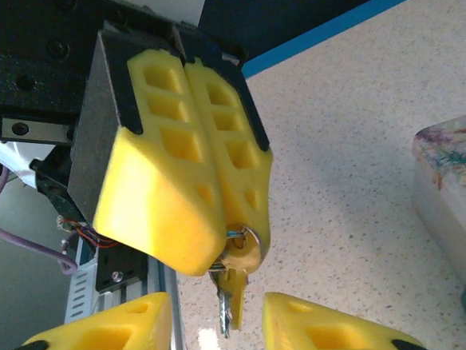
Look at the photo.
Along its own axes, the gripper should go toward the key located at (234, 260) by 0.5cm right and 2.0cm up.
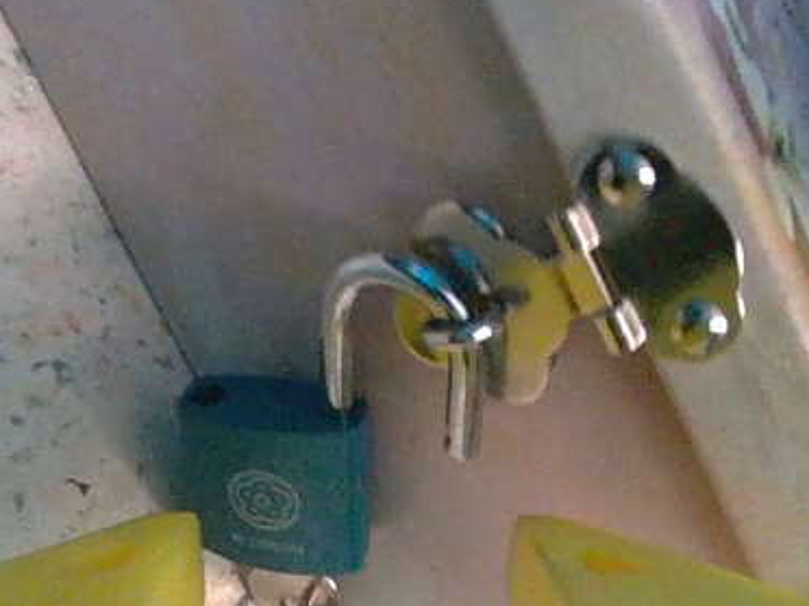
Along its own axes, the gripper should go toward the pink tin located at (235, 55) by 1.5cm left and 4.6cm up.
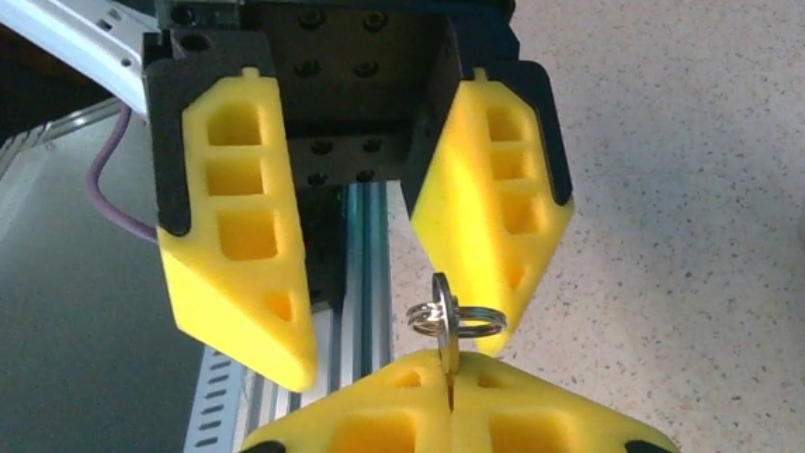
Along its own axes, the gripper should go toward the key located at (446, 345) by 0.1cm left and 1.3cm up.
